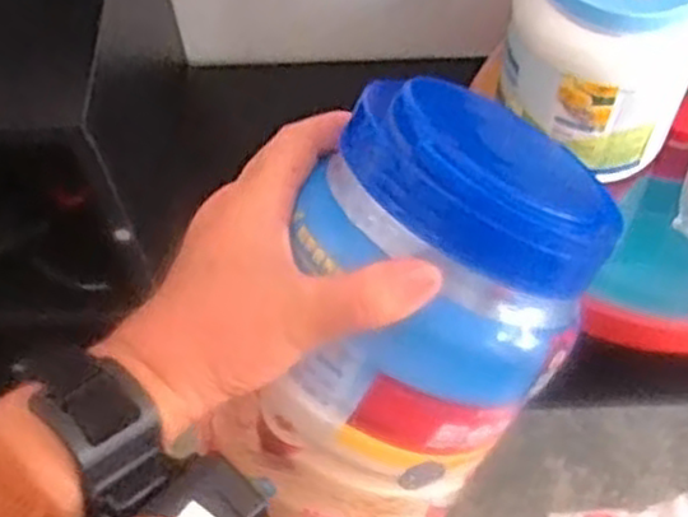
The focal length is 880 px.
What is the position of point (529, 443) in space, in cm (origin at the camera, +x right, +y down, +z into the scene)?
(19.6, 19.5, 89.3)

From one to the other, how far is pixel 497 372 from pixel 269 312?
0.362 ft

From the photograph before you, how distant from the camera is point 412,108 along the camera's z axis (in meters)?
0.363

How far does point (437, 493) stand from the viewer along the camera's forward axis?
0.399m

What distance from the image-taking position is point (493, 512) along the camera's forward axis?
2.765ft

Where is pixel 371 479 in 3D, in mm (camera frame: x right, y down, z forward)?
(12, 98, 377)

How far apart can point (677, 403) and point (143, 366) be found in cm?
72.5

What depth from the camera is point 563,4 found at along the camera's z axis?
0.624 metres

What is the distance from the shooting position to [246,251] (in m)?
0.347

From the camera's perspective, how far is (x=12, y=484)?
296 mm

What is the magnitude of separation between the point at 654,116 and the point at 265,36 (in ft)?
1.341

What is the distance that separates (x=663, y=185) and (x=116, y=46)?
499 millimetres

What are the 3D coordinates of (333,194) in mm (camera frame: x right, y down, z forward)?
(-3, -24, 364)

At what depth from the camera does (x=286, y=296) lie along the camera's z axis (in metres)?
0.331

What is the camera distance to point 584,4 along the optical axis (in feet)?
2.014

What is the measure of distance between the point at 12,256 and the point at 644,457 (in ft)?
2.108

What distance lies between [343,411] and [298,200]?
0.290 feet

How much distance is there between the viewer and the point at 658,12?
60.3 cm
